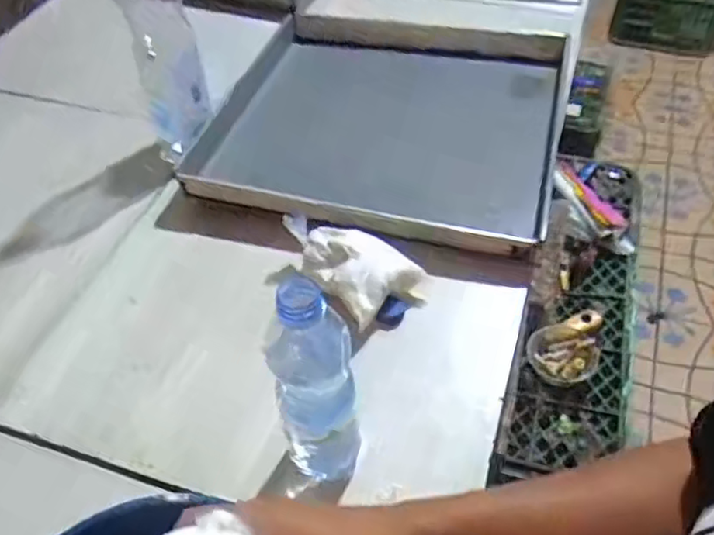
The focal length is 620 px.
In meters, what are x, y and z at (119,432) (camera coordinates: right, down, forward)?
(-0.256, 0.178, 0.670)

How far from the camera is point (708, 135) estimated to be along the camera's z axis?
2.334m

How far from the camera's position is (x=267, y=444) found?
2.250ft

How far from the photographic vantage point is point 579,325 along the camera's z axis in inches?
33.49

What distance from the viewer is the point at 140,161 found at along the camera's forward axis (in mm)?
875

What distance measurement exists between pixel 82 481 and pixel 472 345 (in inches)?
17.88

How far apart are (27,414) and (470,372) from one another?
0.479 metres

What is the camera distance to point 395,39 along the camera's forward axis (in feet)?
3.371

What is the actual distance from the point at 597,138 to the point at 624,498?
6.847 ft

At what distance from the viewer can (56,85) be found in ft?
3.576

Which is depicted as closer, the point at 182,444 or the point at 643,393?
the point at 182,444

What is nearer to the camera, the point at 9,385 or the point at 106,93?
the point at 9,385

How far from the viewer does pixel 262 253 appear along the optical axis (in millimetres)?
754

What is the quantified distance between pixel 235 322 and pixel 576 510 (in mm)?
443

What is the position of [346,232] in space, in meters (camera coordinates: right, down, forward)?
(-0.012, -0.040, 0.699)

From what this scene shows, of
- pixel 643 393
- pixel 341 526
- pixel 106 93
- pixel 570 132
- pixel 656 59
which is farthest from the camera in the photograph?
pixel 656 59

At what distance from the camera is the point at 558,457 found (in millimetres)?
759

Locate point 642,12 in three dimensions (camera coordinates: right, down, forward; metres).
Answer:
(1.084, -0.969, 2.362)

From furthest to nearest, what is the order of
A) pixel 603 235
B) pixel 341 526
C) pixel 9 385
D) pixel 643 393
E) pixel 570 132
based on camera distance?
pixel 570 132 > pixel 643 393 > pixel 603 235 > pixel 9 385 > pixel 341 526

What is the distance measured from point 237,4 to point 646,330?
4.472ft

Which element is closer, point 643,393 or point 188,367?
point 188,367

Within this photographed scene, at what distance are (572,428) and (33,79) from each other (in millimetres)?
1030

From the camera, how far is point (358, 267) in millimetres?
671
